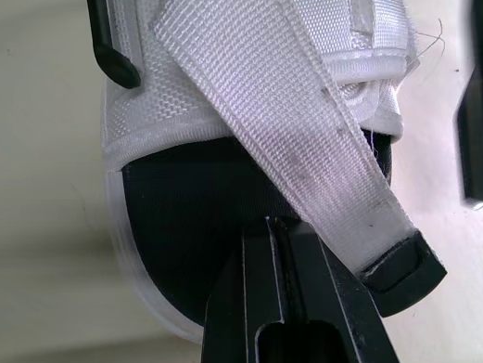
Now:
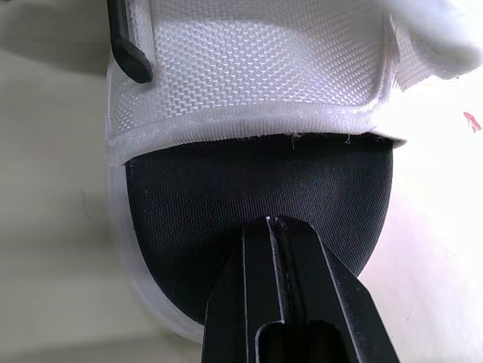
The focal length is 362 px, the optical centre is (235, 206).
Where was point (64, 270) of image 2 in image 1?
[64, 277]
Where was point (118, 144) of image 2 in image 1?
[113, 150]
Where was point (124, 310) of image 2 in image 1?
[125, 315]
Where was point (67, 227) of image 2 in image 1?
[66, 234]
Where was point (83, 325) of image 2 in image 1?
[85, 331]
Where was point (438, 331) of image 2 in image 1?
[446, 328]
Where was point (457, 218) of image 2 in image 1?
[462, 212]
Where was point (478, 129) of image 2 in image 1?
hidden
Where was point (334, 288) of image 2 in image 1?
on the gripper
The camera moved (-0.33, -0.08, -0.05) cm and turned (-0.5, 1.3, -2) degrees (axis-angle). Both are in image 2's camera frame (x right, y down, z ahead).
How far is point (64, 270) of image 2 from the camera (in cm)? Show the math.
Match in image 1: (64, 277)
Lens distortion: small
Corrected for the turn = (64, 277) rotated by (0.5, -1.3, 2) degrees = (52, 268)
Disparity in x = 52 - 64 = -12 px
Pixels from centre = 52 - 235 = -183 px
Depth = (focal length * move right - pixels from centre * move ahead) / disparity = (362 * (-0.33) - (-183) * (-0.05)) / (-12) = (-119.46 - 9.15) / (-12) = -128.61 / (-12) = 10.7 cm
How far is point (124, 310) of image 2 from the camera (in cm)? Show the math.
Match in image 1: (125, 315)
Lens distortion: small
Corrected for the turn = (125, 315) rotated by (0.5, -1.3, 2) degrees = (113, 308)
Disparity in x = 113 - 124 = -11 px
Pixels from centre = 113 - 235 = -122 px
Depth = (focal length * move right - pixels from centre * move ahead) / disparity = (362 * (-0.33) - (-122) * (-0.05)) / (-11) = (-119.46 - 6.1) / (-11) = -125.56 / (-11) = 11.4 cm
